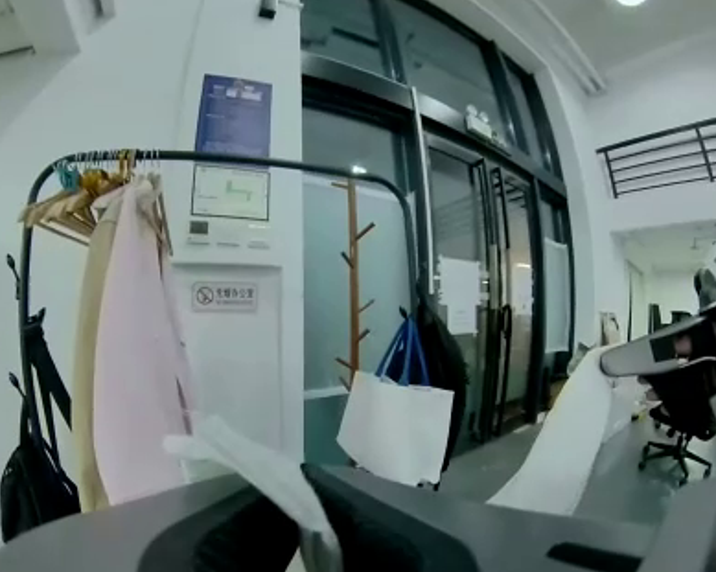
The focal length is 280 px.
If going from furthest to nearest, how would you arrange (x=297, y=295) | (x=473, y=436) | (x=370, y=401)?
(x=473, y=436) → (x=297, y=295) → (x=370, y=401)

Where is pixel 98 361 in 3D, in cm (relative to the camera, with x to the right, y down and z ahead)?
(-34.1, 9.1, 26.1)

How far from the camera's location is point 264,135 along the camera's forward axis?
107.9 centimetres

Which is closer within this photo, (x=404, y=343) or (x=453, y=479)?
(x=404, y=343)

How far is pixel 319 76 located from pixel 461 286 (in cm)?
171.0

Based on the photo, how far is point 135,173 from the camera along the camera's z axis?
520 millimetres

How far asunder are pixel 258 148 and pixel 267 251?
0.442 meters

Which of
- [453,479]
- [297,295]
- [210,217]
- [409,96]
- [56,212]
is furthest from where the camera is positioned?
[409,96]

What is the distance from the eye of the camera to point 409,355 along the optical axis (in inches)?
31.61

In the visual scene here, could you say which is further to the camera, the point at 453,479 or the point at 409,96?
the point at 409,96

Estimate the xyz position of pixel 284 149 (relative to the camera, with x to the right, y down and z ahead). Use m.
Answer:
(-0.291, -0.589, 1.123)

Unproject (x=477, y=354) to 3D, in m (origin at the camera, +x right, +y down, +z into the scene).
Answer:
(0.983, 0.526, 2.205)

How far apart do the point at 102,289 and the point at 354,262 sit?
2.913 feet

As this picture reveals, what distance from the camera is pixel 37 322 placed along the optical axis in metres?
0.361

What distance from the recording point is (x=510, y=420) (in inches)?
96.38

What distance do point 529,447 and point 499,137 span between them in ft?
9.169

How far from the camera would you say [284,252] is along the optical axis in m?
1.084

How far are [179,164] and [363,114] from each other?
4.663ft

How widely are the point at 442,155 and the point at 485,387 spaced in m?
1.905

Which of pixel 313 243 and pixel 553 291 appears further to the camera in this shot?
pixel 553 291

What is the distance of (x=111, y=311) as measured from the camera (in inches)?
11.32

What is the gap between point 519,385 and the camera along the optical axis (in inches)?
99.85

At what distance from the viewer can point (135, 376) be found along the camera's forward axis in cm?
29.5
